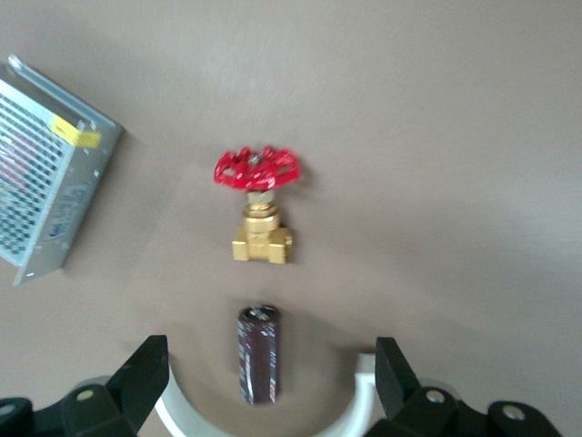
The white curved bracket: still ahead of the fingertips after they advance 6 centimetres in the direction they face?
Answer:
Yes
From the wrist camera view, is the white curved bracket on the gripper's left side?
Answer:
Yes
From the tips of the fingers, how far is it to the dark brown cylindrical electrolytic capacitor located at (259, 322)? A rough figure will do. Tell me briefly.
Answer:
Something like 7 centimetres.
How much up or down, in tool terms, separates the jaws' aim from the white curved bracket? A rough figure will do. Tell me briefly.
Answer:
Shift 10 centimetres down to line up.
